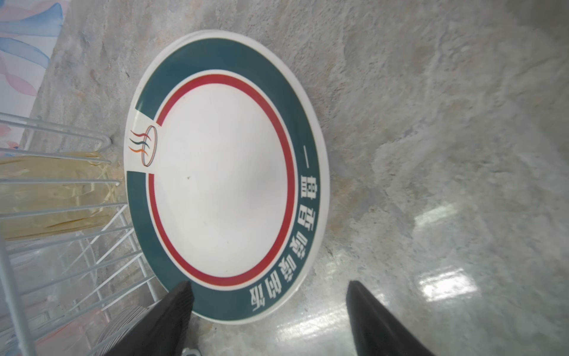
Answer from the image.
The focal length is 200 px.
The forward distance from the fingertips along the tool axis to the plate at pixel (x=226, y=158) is 7.8 cm.
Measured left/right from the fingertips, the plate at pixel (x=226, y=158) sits 3.0 cm to the left.
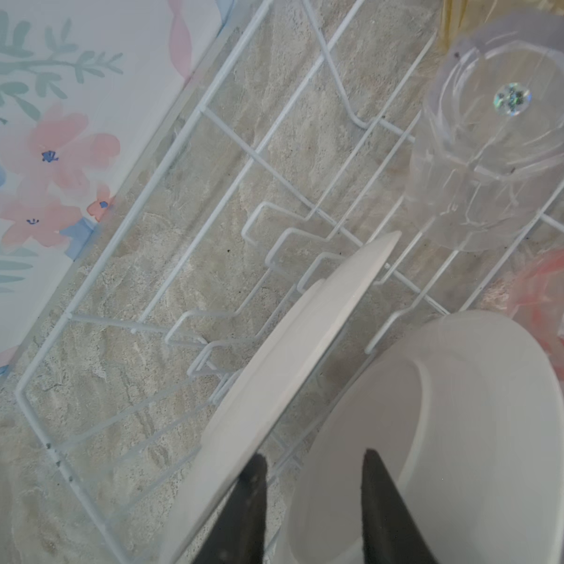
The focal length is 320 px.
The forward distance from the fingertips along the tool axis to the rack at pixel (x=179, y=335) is 19.3 cm.
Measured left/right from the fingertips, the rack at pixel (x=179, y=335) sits 12.0 cm to the left.
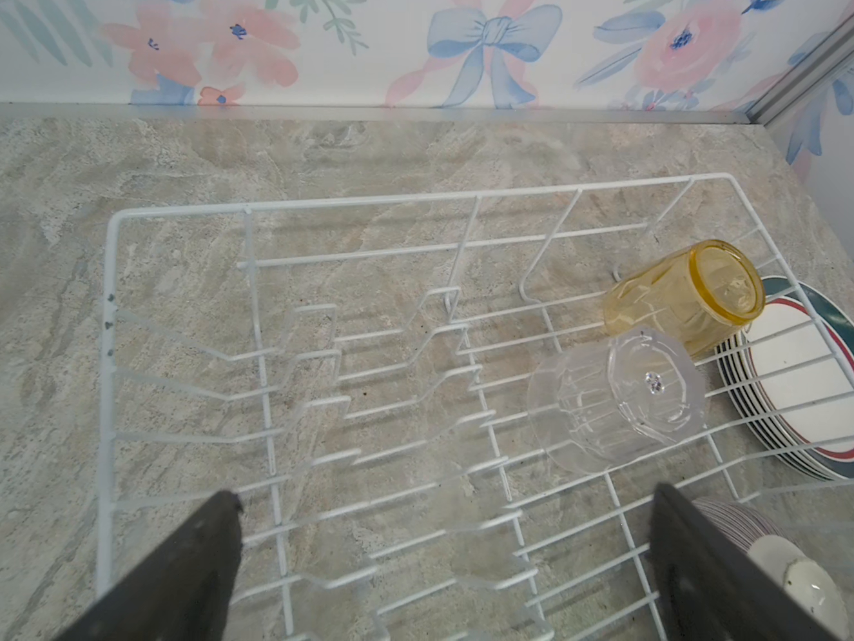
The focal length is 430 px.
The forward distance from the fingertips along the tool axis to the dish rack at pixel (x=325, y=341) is 21.0 cm.
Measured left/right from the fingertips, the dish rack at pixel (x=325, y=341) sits 8.2 cm to the left.
